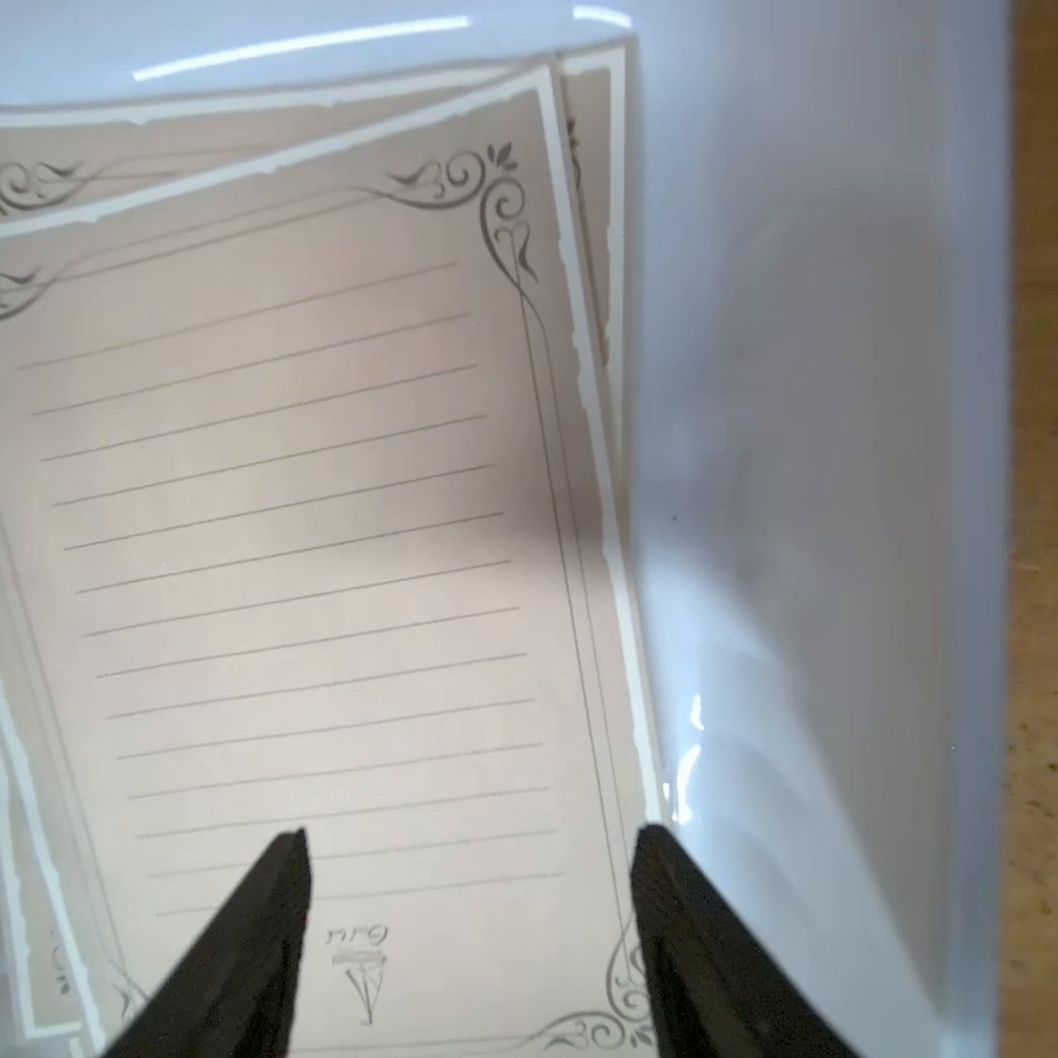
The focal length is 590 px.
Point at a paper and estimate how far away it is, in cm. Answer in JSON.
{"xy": [271, 468], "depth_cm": 15.8}
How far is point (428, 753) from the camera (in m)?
0.165
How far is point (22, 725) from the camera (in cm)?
16.8
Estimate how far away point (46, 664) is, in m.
0.169
